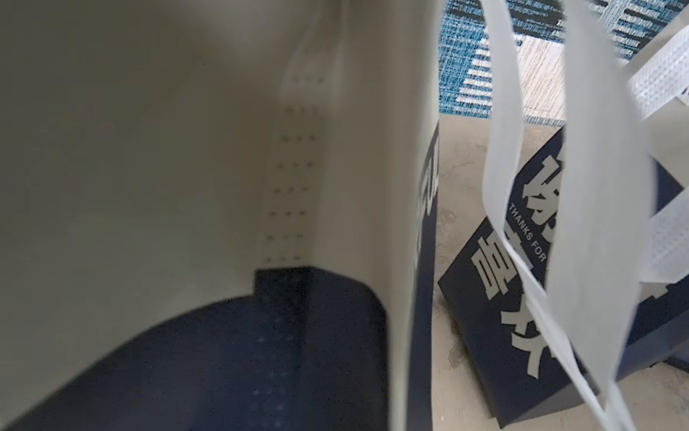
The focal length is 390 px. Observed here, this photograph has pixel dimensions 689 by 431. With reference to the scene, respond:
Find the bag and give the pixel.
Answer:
[165, 128]

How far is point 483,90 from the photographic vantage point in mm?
582

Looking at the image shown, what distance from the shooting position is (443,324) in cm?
31.6

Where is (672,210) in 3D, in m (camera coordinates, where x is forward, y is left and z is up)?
(0.140, -0.133, 0.002)

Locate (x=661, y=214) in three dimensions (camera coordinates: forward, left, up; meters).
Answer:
(0.144, -0.131, 0.001)

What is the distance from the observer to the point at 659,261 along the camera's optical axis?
0.14 meters

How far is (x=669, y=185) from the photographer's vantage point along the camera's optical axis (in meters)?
0.16

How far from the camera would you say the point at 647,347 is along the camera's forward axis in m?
0.19

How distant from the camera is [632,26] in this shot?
1.811 ft

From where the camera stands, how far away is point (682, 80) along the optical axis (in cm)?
16.6

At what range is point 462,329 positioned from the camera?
29.9 cm
